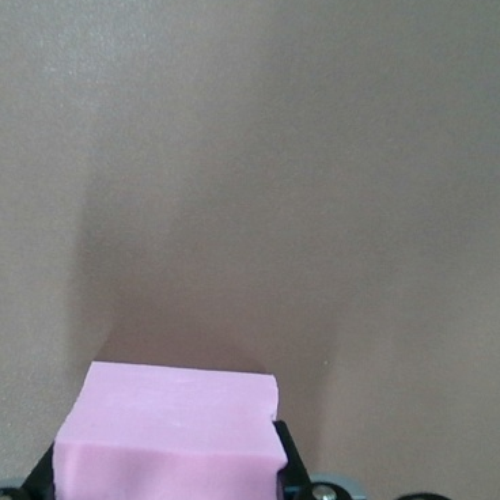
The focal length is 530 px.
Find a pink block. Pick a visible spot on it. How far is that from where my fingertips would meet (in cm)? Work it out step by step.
Where the fingertips would meet: at (174, 445), depth ~ 16.4 cm
Pink block: at (169, 455), depth ~ 12.3 cm
Ahead = object depth - fingertip depth = 12.3 - 16.4 = -4.1 cm
Right of the fingertips ~ 0.1 cm
Down from the fingertips ~ -1.2 cm
Total distance = sqrt(ahead**2 + right**2 + down**2) = sqrt((-4.1)**2 + 0.1**2 + (-1.2)**2) = 4.3 cm
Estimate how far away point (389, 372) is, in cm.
18.6
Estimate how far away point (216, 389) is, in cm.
16.4
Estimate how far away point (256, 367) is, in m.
0.18
